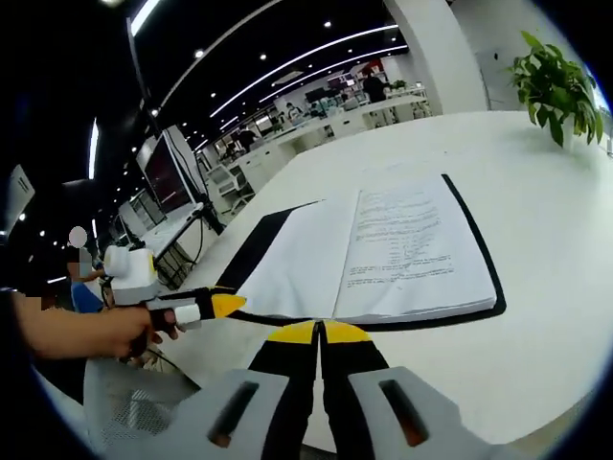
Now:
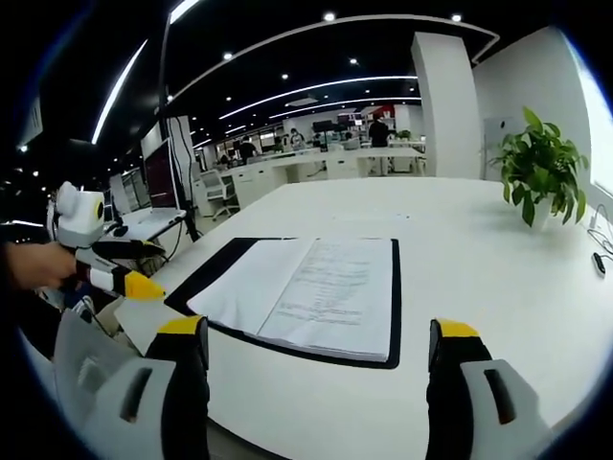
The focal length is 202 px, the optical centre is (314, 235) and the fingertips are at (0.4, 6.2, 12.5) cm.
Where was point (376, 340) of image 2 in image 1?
[480, 283]
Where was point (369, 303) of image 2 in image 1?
[453, 243]
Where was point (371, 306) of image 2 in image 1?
[456, 246]
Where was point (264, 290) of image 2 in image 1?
[322, 260]
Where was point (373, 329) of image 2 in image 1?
[471, 271]
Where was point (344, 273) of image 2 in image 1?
[409, 218]
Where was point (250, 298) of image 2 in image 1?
[308, 275]
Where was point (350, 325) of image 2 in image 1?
[443, 274]
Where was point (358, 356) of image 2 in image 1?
[468, 309]
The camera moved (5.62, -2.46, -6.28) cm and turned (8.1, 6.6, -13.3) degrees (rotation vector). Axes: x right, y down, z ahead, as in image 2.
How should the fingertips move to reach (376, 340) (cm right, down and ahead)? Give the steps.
Match in image 1: (480, 283)
Lens distortion: too large to triangulate
Estimated depth ≈ 22.3 cm
Right of the camera ≈ 7.8 cm
Down from the camera ≈ 13.3 cm
From the fingertips = (right, down, depth) − fingertips = (7.8, 13.3, 22.3) − (0.4, 6.2, 12.5) = (7.4, 7.1, 9.8) cm
Between the fingers? no
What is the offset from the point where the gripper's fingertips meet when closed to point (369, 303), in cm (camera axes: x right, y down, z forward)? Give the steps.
Match in image 1: (453, 243)
Lens distortion: too large to triangulate
Estimated depth ≈ 28.6 cm
Right of the camera ≈ 8.2 cm
Down from the camera ≈ 10.3 cm
From the fingertips = (right, down, depth) − fingertips = (8.2, 10.3, 28.6) − (0.4, 6.2, 12.5) = (7.8, 4.1, 16.1) cm
Between the fingers? no
